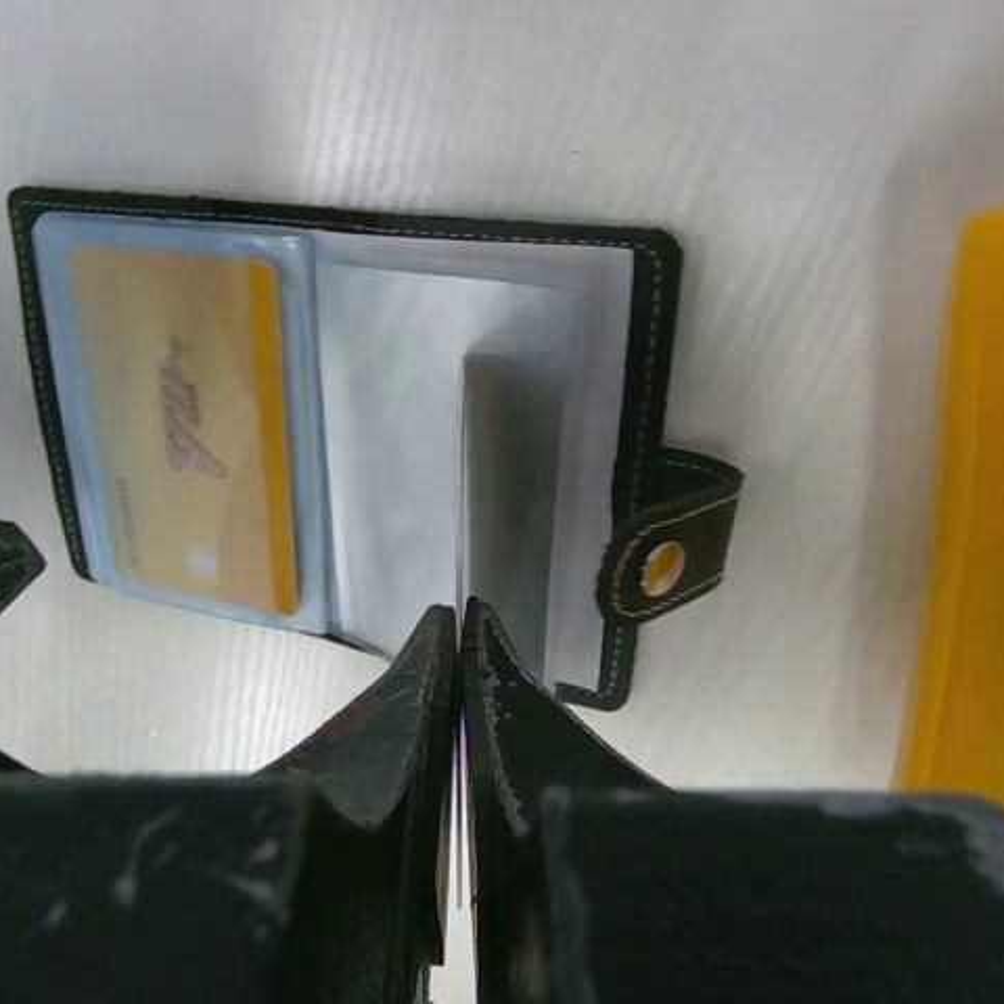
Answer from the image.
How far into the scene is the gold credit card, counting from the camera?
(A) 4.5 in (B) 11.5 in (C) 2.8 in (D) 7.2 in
(D) 7.2 in
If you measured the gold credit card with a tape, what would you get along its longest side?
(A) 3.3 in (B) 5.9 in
(A) 3.3 in
